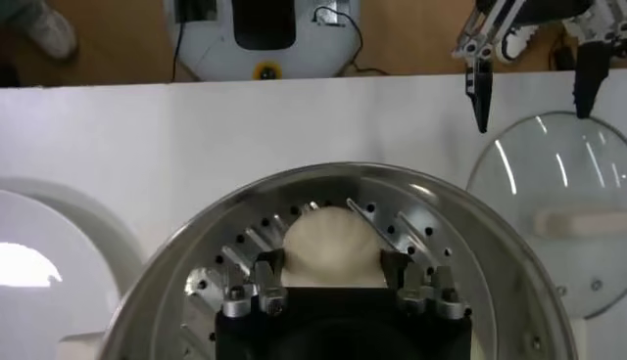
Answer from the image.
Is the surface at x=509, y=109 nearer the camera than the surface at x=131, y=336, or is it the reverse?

surface at x=131, y=336

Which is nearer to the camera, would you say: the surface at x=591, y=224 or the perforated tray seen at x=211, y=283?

perforated tray seen at x=211, y=283

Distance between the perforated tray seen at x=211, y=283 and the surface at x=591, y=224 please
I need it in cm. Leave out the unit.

42.3

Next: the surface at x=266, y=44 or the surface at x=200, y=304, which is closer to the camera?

surface at x=200, y=304

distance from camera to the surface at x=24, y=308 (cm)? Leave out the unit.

36.4

